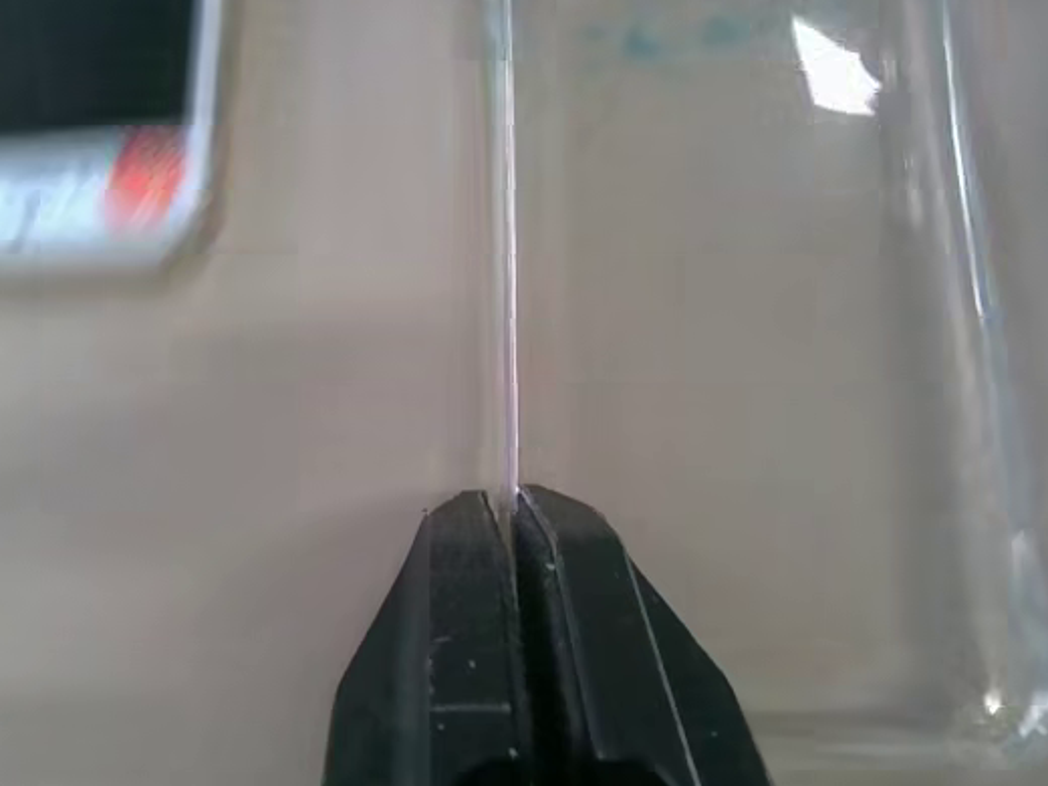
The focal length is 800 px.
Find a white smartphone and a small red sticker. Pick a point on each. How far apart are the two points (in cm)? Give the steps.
White smartphone: pixel (49, 136), depth ≈ 12.1 cm
Small red sticker: pixel (148, 168), depth ≈ 11.8 cm
Difference in the image plane ≈ 1.8 cm
Depth difference = 12.1 - 11.8 = 0.3 cm
Total distance = √(difference in the image plane² + depth difference²) = √(1.8² + 0.3²) = 1.8 cm
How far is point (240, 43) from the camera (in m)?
0.123
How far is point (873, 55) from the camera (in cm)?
11.0
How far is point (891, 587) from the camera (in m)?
0.098
